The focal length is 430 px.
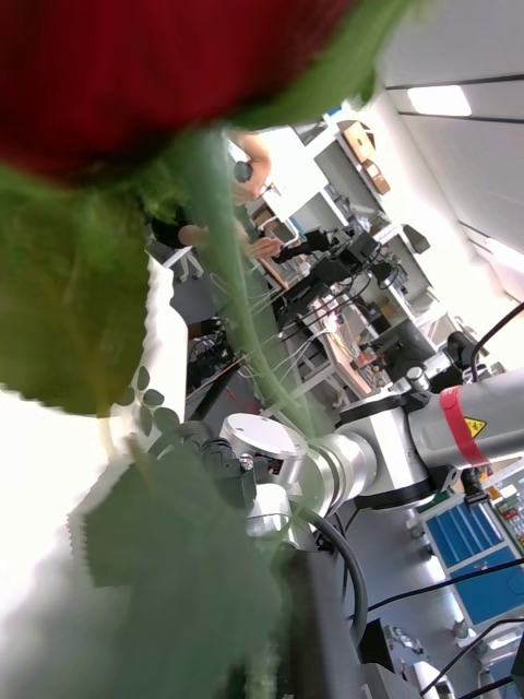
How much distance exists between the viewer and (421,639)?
9.623 ft

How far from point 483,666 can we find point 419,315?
357.8 centimetres

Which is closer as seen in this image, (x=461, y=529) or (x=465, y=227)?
(x=461, y=529)

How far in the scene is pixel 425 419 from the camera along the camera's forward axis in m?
0.398

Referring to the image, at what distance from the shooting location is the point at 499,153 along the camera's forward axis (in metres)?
3.733

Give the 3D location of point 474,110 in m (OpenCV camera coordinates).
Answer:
(1.865, -2.079, 3.679)

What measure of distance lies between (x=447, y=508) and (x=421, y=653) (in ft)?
7.302

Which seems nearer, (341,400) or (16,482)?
(16,482)

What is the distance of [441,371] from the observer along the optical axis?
214.2 cm

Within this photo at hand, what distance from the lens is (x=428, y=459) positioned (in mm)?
393

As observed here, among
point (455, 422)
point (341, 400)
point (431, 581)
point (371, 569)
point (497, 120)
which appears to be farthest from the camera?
point (341, 400)

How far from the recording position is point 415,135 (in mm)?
4909

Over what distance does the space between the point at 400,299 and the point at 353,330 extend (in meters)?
1.415

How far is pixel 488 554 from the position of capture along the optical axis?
3811mm

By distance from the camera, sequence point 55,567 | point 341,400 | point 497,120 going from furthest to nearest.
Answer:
point 341,400, point 497,120, point 55,567

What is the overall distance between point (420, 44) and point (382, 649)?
15.010ft

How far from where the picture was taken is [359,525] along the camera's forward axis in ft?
10.837

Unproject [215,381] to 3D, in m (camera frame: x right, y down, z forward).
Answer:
(-0.130, 0.094, 1.268)

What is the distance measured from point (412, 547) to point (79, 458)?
424.5 centimetres

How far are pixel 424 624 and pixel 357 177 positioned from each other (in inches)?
169.49

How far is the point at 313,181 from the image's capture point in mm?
3806

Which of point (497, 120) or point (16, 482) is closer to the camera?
point (16, 482)

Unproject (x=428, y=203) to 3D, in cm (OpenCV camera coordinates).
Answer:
(206.6, -179.1, 521.3)
